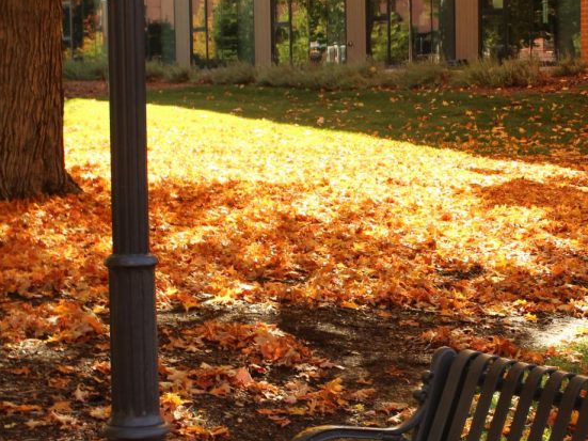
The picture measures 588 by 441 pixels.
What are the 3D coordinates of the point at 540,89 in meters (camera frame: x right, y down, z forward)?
(4.63, -2.47, 25.54)

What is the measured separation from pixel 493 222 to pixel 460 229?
517 millimetres

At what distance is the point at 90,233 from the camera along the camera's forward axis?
11945mm

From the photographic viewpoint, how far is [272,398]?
716 cm

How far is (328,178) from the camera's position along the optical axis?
16.6 metres

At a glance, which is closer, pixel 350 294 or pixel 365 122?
pixel 350 294

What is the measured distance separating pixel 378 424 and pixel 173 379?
1.28m

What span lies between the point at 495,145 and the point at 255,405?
14.4 meters

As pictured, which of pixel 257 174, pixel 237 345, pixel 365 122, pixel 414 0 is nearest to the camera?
pixel 237 345

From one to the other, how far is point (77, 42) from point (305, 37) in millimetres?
12893

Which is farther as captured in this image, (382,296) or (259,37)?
(259,37)

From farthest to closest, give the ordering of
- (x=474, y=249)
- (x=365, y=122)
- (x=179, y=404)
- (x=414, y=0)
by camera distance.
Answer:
(x=414, y=0)
(x=365, y=122)
(x=474, y=249)
(x=179, y=404)

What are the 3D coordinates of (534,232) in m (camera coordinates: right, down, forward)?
(2.23, 0.11, 12.63)

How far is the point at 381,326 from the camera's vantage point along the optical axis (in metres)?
9.01

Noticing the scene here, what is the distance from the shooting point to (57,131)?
1387 centimetres

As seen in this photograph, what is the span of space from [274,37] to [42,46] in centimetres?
2372

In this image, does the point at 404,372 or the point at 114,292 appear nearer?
the point at 114,292

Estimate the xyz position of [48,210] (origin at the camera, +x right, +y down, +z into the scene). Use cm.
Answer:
(-229, -9, 1303)

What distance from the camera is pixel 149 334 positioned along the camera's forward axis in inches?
196

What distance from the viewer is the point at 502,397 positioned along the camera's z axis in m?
4.16

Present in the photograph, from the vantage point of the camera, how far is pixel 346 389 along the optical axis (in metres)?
7.37

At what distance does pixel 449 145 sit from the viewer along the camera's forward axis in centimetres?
2116

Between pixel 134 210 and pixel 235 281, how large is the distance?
533 centimetres
